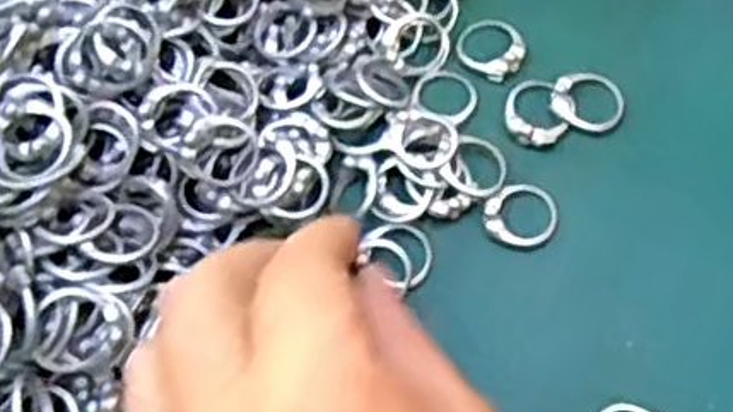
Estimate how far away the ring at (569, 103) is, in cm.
33.7
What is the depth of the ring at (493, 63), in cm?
34.8
